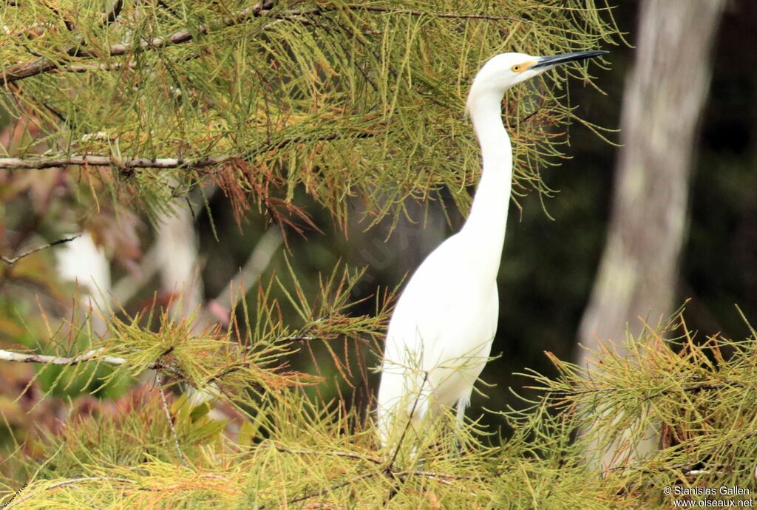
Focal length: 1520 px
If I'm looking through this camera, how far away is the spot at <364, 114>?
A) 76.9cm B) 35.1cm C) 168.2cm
C
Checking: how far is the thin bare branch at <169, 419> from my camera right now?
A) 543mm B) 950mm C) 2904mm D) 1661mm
D
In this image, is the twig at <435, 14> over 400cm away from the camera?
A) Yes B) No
B
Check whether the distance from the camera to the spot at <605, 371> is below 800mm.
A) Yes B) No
B
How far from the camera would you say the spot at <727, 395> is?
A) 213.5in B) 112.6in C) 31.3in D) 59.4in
D
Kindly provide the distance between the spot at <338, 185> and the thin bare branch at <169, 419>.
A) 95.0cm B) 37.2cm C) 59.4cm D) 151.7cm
B
